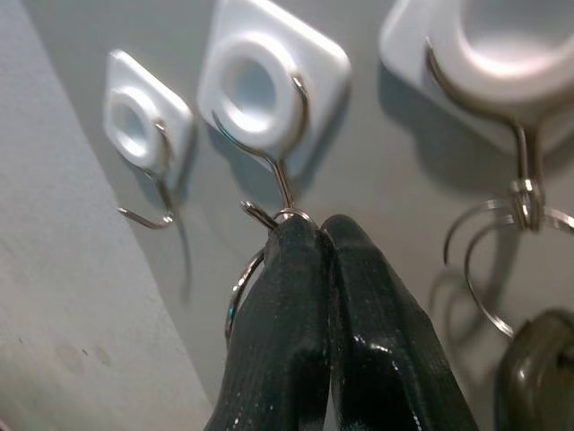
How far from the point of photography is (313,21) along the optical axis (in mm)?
83

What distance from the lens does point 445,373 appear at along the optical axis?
61 mm

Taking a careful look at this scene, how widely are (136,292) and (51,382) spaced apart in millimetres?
403

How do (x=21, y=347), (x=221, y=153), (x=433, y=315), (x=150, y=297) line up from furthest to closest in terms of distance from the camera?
(x=21, y=347), (x=150, y=297), (x=221, y=153), (x=433, y=315)

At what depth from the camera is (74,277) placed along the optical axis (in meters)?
0.264

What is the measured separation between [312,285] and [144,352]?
21.9 cm

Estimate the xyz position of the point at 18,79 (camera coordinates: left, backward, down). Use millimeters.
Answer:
(138, -186, -66)

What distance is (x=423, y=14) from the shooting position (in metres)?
0.066

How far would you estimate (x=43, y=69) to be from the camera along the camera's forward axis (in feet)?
0.545

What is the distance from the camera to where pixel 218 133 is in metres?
0.117

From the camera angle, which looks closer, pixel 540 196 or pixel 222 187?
pixel 540 196

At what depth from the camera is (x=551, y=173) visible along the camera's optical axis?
6.8cm

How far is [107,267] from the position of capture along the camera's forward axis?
0.222 meters

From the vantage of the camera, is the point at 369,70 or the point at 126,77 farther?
the point at 126,77

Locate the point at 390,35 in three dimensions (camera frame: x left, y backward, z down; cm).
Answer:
(-2.1, -7.3, -3.5)

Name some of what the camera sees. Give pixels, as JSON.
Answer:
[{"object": "key ring", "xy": [240, 286]}]

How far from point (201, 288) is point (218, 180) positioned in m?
0.061

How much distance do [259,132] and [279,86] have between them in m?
0.015
